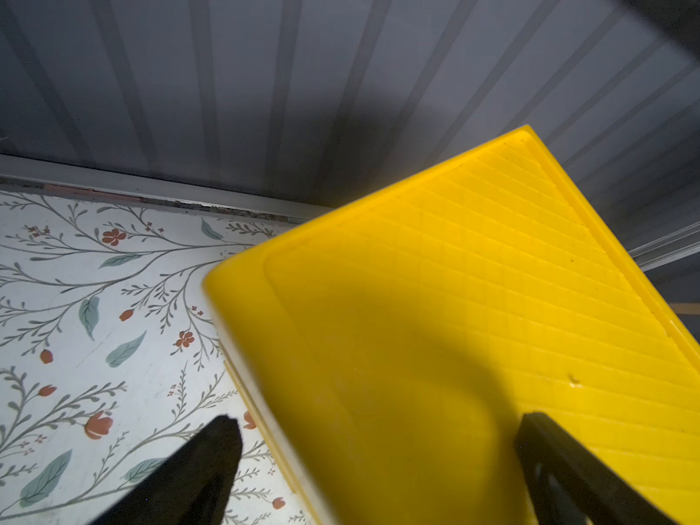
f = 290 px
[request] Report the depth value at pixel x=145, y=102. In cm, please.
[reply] 26.2 centimetres.
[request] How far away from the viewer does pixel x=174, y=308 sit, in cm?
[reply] 27.7 centimetres.
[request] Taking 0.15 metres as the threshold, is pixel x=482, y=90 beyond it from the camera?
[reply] Yes.
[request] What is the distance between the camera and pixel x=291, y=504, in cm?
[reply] 24.6 centimetres.
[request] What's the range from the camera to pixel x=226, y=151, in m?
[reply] 0.312 metres.
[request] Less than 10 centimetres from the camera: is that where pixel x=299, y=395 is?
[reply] Yes.
